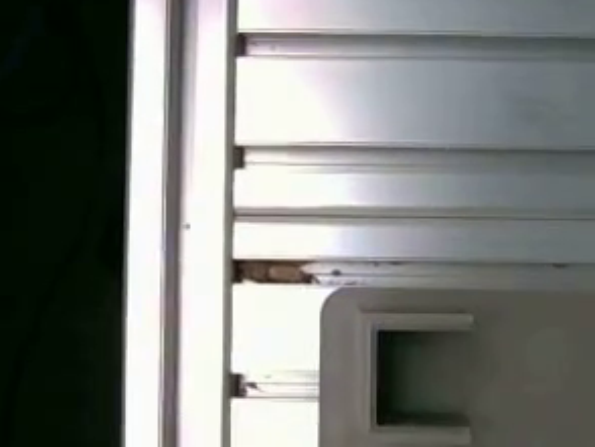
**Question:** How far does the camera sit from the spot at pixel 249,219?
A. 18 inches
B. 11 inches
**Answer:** B.

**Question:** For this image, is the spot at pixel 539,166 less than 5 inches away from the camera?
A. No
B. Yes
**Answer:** A.

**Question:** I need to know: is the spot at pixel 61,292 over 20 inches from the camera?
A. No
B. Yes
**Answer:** B.

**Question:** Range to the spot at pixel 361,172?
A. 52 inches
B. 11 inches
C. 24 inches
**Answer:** B.

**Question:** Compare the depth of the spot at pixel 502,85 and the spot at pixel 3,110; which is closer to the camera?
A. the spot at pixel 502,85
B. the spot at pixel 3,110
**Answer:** A.

